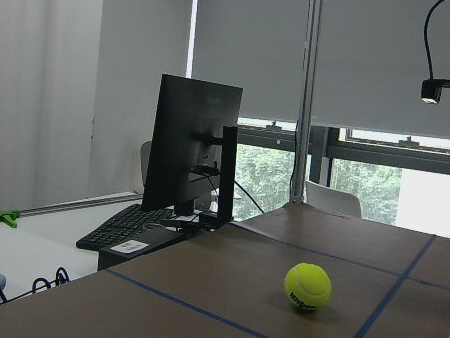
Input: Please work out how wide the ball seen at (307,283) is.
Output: 66 mm
